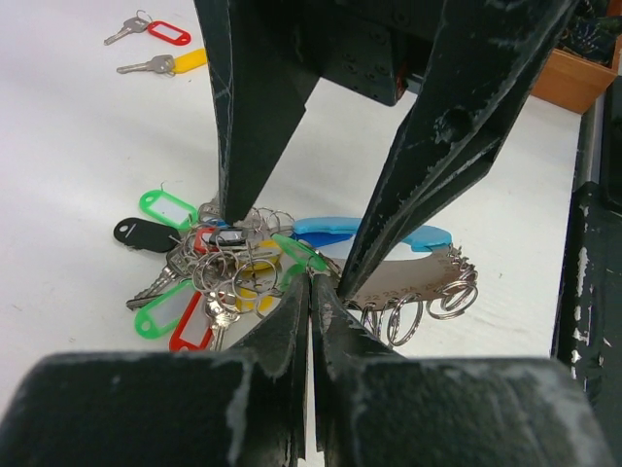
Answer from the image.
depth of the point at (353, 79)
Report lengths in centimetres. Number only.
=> 15.4
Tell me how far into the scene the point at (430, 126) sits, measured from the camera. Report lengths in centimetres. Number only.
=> 9.7
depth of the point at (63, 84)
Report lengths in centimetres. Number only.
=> 33.6
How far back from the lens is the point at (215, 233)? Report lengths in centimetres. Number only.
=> 20.1
